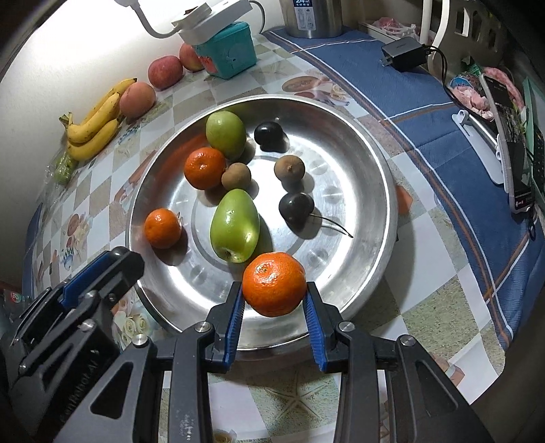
Query: Roughly how long would you say the green mango at (235, 225) is? Report lengths in millimetres. Roughly is fine. Leave out the unit.
Result: 52
Query: What's the distance to the teal box at (228, 57) from the camera position? Report lengths in millimetres. Roughly is fine. Leave out the unit.
Result: 223
Query: camera to the green mango at (235, 225) distance pls
Report lengths in millimetres. Roughly is fine. Leave out the unit.
Result: 141
Query: Give me the width of the green mango at (235, 225), please. Report lengths in millimetres. Roughly is fine. Leave out the unit.
Result: 35
Query: Depth of the metal tray at (349, 180) from the viewer? Report lengths in millimetres. Roughly is fine. Leave out the unit.
Result: 164
